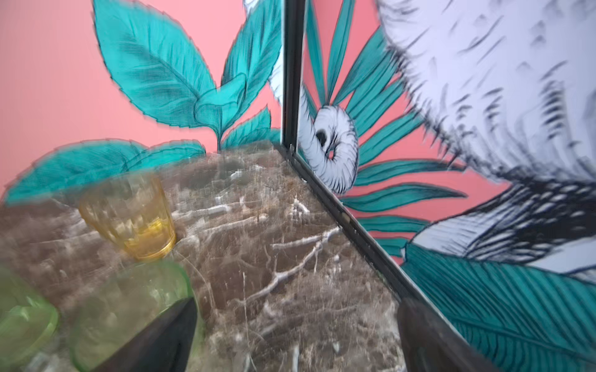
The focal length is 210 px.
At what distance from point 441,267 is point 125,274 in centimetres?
42.8

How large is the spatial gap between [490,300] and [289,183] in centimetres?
32.6

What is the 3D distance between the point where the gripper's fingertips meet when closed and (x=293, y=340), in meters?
0.18

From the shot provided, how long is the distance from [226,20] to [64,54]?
0.24m

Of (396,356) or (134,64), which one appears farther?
(134,64)

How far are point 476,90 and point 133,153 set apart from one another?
1.775 feet

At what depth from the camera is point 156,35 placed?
337 mm

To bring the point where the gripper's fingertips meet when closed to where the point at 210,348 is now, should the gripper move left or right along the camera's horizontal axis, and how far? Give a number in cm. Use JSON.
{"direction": "left", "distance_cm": 9.1}

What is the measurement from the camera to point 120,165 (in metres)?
0.42

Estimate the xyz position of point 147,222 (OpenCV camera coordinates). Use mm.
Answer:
(-178, 33, 252)

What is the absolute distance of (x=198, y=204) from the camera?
1.214 feet

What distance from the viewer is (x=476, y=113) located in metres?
0.20

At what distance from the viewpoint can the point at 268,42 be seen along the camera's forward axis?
42.0 centimetres

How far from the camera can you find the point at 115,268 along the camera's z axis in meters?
0.28

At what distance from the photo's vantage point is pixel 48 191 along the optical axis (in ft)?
1.22

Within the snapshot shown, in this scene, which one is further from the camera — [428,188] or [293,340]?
[428,188]

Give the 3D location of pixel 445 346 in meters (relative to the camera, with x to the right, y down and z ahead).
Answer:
(0.045, 0.043, 0.063)

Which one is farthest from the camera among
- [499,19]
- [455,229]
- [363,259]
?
[363,259]

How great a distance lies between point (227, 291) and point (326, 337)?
0.13m

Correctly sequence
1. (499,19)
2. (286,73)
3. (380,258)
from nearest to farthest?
(499,19)
(380,258)
(286,73)

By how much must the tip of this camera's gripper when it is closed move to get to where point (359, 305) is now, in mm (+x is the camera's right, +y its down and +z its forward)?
(83, 84, 173)

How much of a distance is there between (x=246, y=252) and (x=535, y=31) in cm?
35.7

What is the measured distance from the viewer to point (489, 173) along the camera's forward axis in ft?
0.68

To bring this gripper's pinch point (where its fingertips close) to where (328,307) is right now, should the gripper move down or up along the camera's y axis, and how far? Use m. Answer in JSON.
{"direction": "down", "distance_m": 0.085}

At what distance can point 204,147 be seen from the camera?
48.0 cm

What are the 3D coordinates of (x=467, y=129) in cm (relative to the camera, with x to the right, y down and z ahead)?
(17.7, -6.1, 21.3)

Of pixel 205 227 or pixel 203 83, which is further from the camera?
pixel 203 83
